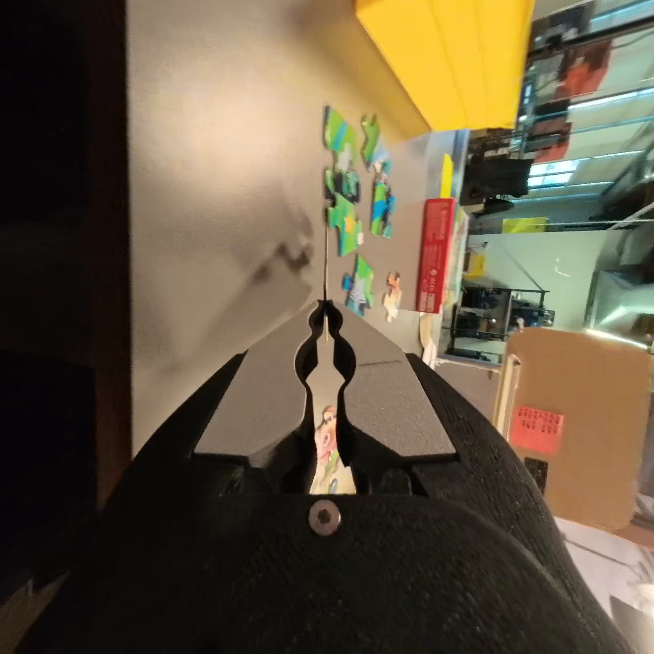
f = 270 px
The red box at pixel column 434, row 254 vs the counter at pixel column 219, row 148: is the first one nearer the camera? Answer yes or no.
No

Depth reading at the spot at column 336, row 396? Give it in centimeters.
25.7 centimeters

The spot at column 293, row 392: more than 6 centimeters from the lens or not? Answer yes or no.
Yes

How far away from the viewer does the yellow bin at pixel column 449, row 60 sit? Give it in centimeters.
23.8 centimeters

what is distance between the spot at column 293, row 392 and the spot at column 336, row 396
Give it in centimeters.
18.3 centimeters

